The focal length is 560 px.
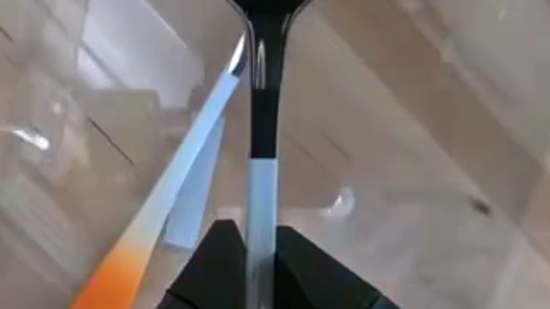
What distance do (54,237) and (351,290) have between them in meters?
0.108

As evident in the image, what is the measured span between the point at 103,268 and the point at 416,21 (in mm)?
110

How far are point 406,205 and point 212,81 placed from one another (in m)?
0.064

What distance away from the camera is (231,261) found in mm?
85

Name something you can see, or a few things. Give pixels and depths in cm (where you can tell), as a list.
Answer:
- orange-handled knife (145, 246): 15.5 cm
- orange-handled spoon (260, 48)

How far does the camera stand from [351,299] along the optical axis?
7.5 centimetres

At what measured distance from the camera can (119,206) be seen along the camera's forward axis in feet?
0.508

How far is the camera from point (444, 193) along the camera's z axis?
0.159m

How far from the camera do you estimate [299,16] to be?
146 mm

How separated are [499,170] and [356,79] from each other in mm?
47

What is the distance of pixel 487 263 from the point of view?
164mm

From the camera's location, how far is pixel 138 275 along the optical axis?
15.8 cm

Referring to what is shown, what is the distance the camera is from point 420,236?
0.161 meters

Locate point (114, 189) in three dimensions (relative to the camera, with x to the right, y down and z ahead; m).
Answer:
(-0.046, 0.010, 0.154)

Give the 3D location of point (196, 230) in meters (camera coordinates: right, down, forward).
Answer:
(-0.022, 0.022, 0.157)

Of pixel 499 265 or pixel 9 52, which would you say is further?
pixel 499 265
